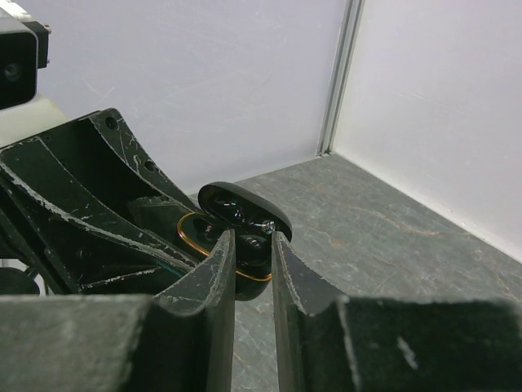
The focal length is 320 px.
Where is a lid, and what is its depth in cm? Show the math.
Pixel: (227, 202)
Edges: (200, 188), (291, 234)
Size in pixels = √((291 - 200)² + (234 - 188)²) = 102 px
True size ≈ 5.3 cm
Distance from the camera = focal length × true size / size in pixels = 320 × 5.3 / 102 = 16.6 cm
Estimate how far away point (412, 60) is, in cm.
66.6
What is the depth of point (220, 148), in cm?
74.2
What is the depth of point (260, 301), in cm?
45.9
